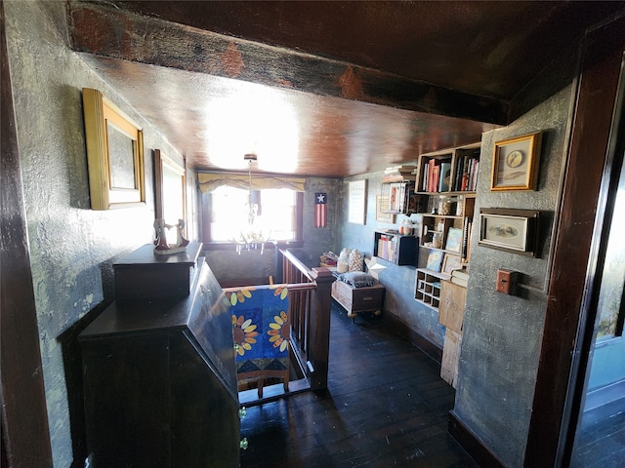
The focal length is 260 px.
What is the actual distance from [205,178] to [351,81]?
3.68 metres

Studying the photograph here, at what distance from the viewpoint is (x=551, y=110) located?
1216mm

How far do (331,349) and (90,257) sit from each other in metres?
2.51

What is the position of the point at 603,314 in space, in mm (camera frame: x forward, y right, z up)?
(1954, 2195, -609)

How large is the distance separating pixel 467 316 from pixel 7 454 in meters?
2.02

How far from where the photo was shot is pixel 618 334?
2004 mm

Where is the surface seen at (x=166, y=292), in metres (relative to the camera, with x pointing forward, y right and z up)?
(1.04, -0.59, -0.23)

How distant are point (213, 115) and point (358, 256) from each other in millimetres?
3089

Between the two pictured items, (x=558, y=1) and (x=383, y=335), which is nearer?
(x=558, y=1)

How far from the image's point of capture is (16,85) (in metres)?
0.58

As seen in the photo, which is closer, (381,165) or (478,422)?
(478,422)

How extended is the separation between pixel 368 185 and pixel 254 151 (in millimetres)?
2076

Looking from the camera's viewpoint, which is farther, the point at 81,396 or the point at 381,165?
the point at 381,165

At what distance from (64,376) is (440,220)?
291cm

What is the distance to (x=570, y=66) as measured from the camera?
3.68 ft

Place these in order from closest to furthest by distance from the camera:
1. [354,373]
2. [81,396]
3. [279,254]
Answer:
[81,396], [354,373], [279,254]

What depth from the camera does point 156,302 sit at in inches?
39.4

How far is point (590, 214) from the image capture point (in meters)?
1.04

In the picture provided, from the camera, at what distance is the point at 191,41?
2.78ft

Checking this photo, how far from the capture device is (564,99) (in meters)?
1.16

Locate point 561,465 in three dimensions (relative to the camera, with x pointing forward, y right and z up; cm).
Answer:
(121, 116, -109)

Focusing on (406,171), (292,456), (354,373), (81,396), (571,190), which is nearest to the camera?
(81,396)

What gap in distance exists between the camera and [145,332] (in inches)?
32.7
